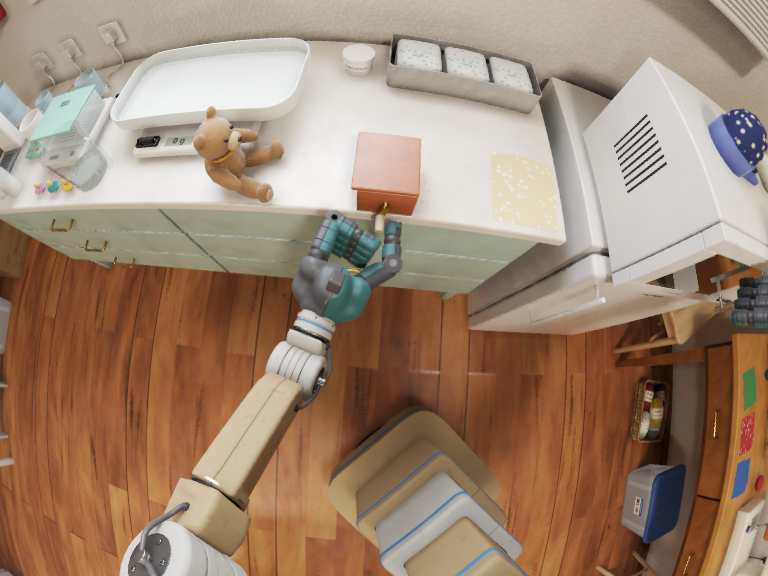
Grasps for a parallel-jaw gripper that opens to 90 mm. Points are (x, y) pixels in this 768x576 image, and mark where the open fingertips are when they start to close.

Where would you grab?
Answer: [[339, 62], [377, 63]]

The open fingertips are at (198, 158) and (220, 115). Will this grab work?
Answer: Yes

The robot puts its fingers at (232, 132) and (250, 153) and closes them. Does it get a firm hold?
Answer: No

